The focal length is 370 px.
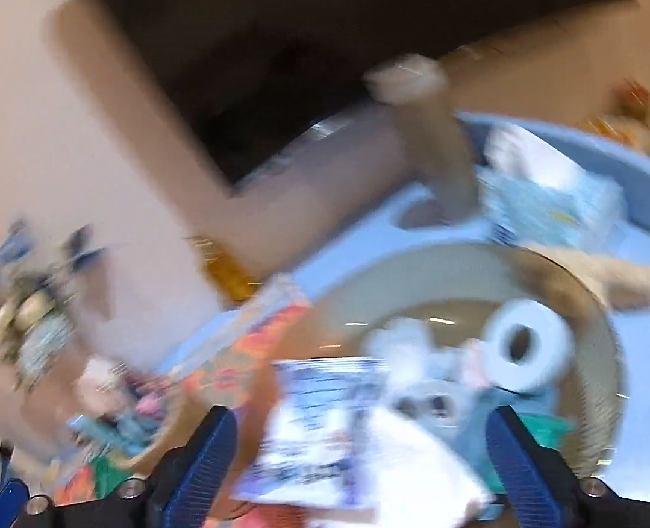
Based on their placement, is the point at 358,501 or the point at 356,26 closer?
the point at 358,501

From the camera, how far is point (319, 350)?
13.04 inches

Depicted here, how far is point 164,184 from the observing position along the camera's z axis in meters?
0.500

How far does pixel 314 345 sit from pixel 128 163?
37.9 centimetres

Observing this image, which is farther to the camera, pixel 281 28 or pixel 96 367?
pixel 96 367

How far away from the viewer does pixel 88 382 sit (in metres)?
0.453

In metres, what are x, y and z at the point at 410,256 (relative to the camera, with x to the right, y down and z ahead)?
(0.077, -0.007, 0.332)

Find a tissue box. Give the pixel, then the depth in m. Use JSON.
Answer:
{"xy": [553, 198], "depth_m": 0.295}

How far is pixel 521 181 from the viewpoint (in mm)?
327

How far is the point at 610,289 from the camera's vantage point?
23.4cm

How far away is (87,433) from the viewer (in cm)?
24.4

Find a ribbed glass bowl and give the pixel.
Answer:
(602, 319)

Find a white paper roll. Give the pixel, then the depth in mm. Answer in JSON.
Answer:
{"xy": [525, 345], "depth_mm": 236}

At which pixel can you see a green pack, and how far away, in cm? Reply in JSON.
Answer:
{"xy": [546, 424], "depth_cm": 18.0}

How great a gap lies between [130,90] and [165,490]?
0.524 m

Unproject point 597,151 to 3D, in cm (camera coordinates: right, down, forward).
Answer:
(27.5, -12.8, 29.6)

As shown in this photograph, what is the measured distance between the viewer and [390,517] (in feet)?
0.574

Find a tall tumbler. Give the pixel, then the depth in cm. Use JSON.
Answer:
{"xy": [432, 149], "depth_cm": 38.8}

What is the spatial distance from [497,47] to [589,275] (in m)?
0.545

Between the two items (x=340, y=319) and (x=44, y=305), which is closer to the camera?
(x=340, y=319)

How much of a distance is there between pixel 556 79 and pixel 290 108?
62.0 centimetres

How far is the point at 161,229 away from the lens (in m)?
0.525

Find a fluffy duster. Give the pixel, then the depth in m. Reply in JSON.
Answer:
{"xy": [613, 270], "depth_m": 0.230}
